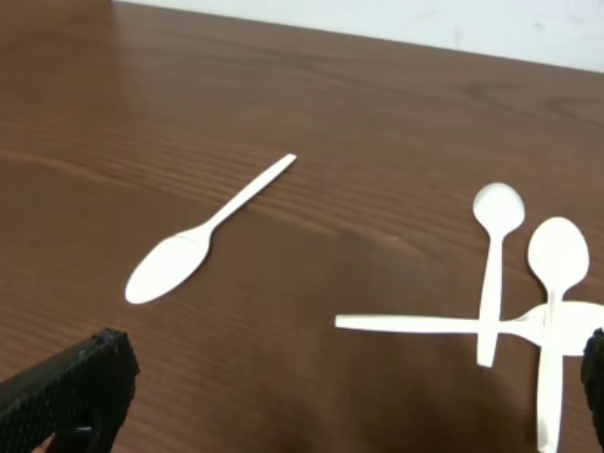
Do I correct left or right to get aligned with the white spoon at (555, 246)?
[1] right
[2] left
Answer:
1
